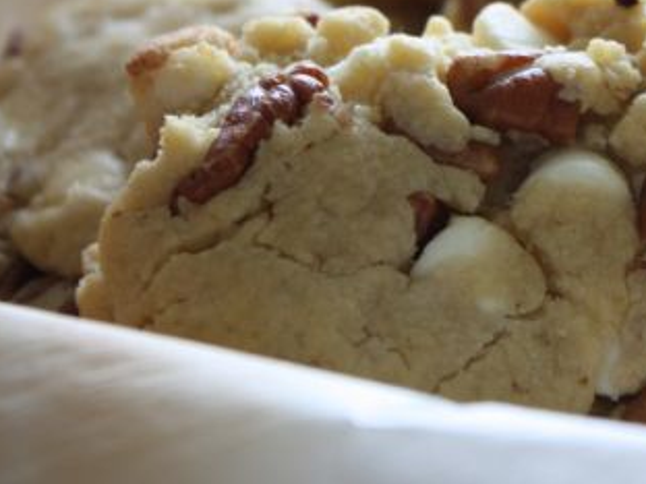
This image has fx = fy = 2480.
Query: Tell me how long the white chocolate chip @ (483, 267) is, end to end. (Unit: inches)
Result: about 0.5 in
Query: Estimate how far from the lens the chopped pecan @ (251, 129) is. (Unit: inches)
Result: about 9.4 in
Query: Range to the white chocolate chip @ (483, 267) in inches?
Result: about 9.3 in
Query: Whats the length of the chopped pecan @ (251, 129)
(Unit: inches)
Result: about 0.8 in
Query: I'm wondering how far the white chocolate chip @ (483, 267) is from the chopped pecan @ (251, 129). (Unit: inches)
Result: about 1.0 in
